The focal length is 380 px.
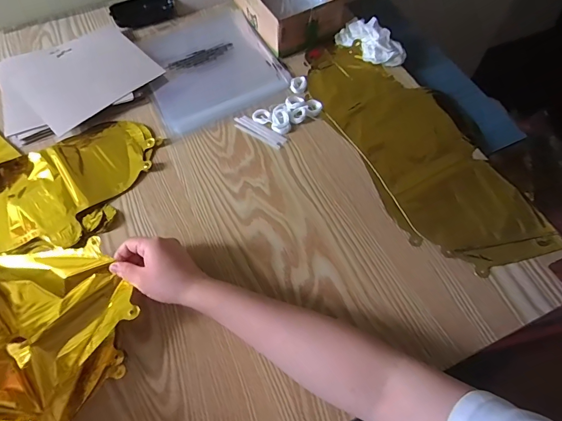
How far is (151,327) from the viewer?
42.7 cm

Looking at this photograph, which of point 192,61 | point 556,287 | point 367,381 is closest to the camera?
point 367,381

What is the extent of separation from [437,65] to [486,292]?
444mm

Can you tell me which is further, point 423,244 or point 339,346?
point 423,244

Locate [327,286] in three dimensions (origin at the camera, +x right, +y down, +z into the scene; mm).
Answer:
(55, 91, 449)

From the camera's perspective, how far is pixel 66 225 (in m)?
0.480

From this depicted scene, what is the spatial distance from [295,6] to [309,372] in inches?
23.31

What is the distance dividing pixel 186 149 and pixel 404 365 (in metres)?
0.400

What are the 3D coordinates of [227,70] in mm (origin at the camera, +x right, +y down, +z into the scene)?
(-89, -230, 614)

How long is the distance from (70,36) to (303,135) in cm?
48.1

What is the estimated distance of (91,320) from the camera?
16.29 inches

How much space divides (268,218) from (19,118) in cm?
41.7

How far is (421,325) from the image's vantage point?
1.416ft

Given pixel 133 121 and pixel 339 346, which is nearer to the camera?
pixel 339 346

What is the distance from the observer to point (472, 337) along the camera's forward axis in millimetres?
423

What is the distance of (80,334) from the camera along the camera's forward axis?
409mm

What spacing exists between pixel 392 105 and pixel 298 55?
18.1cm

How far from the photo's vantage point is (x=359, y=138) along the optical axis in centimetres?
54.9

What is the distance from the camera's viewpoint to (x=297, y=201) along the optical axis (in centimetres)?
50.7

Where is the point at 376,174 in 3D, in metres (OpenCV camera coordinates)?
(0.133, -0.051, 0.529)

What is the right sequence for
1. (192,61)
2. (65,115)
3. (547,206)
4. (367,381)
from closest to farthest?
(367,381), (65,115), (192,61), (547,206)

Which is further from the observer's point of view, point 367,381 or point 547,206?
point 547,206

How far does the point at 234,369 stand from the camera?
408 millimetres
